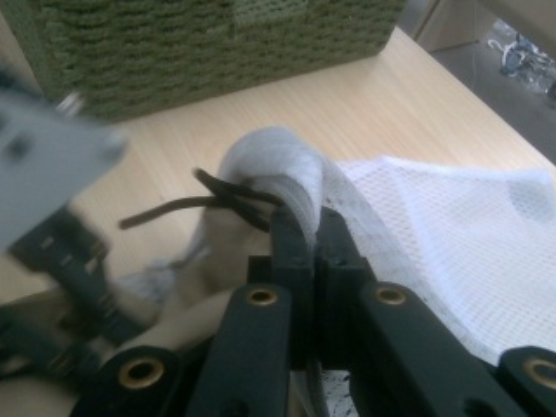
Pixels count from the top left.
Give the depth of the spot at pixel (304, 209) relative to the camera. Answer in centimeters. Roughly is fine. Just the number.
10
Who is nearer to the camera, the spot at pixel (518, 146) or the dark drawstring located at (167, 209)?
dark drawstring located at (167, 209)
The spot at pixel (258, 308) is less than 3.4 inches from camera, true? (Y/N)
Y
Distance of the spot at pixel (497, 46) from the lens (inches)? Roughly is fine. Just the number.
74
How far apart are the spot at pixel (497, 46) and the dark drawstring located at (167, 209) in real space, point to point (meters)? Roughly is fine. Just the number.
2.15
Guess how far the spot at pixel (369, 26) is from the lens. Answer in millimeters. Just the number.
402
